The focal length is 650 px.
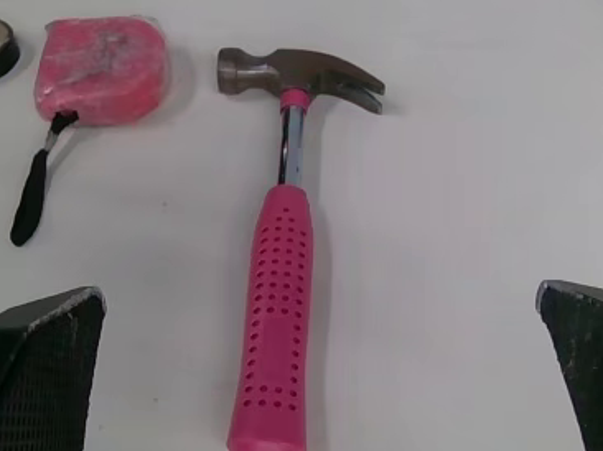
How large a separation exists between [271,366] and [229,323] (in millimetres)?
30

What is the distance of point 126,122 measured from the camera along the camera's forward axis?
286mm

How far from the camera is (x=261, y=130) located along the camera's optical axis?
28.3 cm

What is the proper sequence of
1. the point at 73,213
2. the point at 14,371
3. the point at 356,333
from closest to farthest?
1. the point at 14,371
2. the point at 356,333
3. the point at 73,213

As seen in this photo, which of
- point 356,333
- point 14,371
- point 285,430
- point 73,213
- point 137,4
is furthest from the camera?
point 137,4

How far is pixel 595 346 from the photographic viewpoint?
0.293ft

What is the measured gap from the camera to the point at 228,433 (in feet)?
0.643

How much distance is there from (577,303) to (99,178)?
0.708ft

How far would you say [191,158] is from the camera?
0.274 meters

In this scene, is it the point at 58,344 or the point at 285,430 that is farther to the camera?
the point at 285,430

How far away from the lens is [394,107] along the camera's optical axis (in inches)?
11.43

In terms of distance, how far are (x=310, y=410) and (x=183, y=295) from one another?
63 millimetres

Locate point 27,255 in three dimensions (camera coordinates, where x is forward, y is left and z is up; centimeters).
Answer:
(24.4, 10.7, -1.2)

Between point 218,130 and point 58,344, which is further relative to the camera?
point 218,130

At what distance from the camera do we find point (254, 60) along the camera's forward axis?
11.31 inches

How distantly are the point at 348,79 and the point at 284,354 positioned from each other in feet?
0.431

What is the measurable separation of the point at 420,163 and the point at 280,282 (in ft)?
0.285

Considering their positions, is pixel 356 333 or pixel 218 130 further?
pixel 218 130

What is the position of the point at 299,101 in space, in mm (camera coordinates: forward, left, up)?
(279, 2, 53)

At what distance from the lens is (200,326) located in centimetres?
22.7

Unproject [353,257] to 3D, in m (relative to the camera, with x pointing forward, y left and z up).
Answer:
(0.243, -0.019, -0.012)

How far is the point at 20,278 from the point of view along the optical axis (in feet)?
0.782
